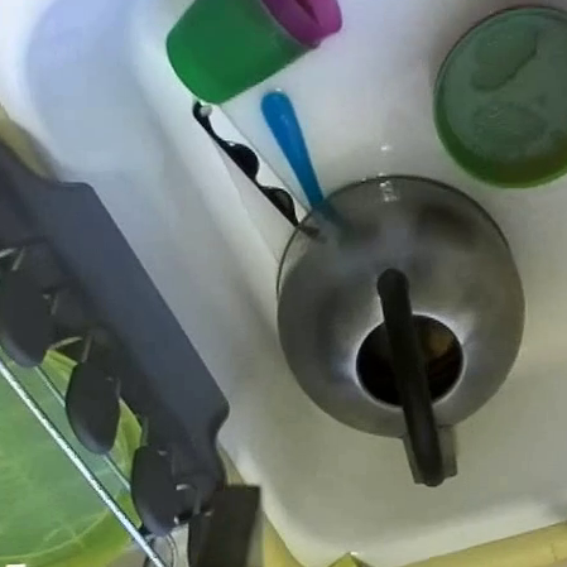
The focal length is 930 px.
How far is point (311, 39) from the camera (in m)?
0.60
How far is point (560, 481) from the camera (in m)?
0.71
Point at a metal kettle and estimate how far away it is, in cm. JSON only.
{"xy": [402, 283], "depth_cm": 59.4}
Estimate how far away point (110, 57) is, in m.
0.61
